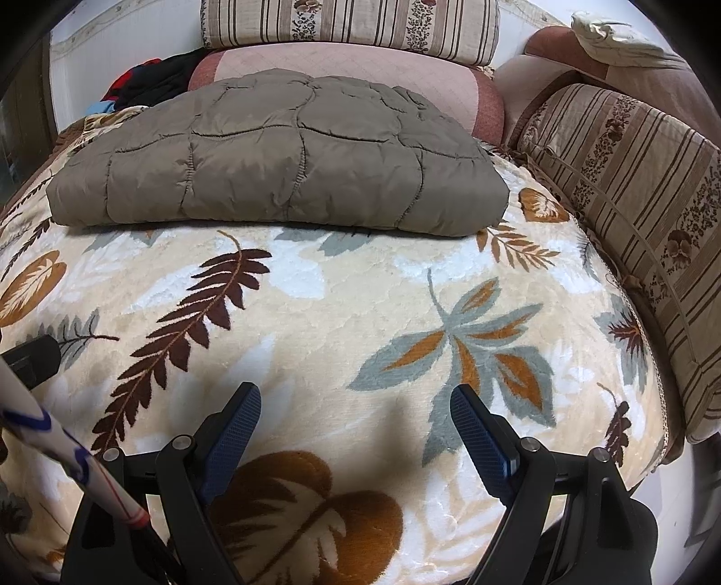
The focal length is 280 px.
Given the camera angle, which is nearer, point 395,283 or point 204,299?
point 204,299

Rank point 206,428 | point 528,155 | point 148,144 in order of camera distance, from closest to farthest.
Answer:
point 206,428
point 148,144
point 528,155

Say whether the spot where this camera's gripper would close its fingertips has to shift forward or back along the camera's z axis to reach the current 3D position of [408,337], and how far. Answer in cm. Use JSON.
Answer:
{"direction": "forward", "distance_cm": 5.7}

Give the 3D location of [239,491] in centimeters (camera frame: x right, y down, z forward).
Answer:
(-6.0, 9.3, 11.1)

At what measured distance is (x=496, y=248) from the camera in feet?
0.877

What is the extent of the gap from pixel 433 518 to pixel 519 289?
8.10 inches

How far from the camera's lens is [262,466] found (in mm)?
121

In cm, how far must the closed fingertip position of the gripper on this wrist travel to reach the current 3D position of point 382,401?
3.4

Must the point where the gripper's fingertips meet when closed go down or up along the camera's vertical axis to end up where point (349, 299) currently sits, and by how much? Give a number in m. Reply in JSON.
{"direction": "up", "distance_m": 0.044}

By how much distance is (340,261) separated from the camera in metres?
0.225

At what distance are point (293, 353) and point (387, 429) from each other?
72 mm

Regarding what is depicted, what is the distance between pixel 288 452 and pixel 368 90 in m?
0.369

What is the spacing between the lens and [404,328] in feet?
0.625

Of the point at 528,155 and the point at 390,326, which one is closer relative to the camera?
the point at 390,326

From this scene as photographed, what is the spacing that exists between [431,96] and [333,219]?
508 millimetres

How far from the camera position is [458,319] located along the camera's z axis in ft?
0.657

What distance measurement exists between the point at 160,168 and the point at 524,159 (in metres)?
0.670

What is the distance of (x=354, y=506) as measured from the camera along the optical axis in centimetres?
11.8

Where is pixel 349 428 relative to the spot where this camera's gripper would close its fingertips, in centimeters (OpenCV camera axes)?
(-0.5, 2.8, 1.3)

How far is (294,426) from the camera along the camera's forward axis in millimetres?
137

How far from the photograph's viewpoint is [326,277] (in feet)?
0.694

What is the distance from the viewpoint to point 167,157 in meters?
0.167

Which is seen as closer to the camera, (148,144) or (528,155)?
(148,144)

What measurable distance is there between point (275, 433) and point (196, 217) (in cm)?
19.7

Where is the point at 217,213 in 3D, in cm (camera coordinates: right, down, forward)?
(-12.0, -8.4, 20.9)

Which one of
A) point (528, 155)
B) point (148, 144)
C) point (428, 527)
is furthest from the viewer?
point (528, 155)

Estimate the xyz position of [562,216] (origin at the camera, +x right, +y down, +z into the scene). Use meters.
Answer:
(0.361, -0.166, 0.366)
